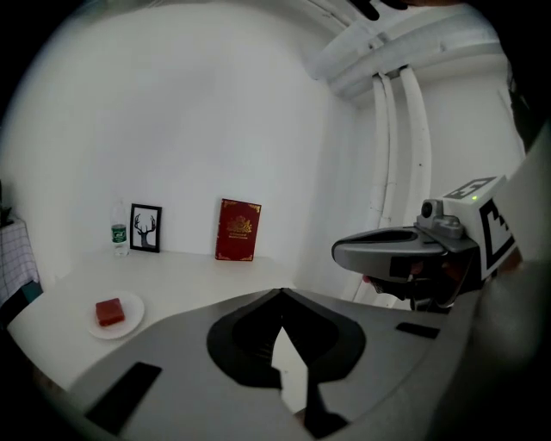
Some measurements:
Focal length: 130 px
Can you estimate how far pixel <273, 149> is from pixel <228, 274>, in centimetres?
about 58.3 cm
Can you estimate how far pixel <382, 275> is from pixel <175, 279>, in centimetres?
about 49.7 cm
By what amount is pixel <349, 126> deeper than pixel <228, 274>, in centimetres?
about 28.2 cm
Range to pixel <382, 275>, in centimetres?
about 8.6 cm
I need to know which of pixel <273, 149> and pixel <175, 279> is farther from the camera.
pixel <273, 149>
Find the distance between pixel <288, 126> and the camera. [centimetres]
about 58.5 cm
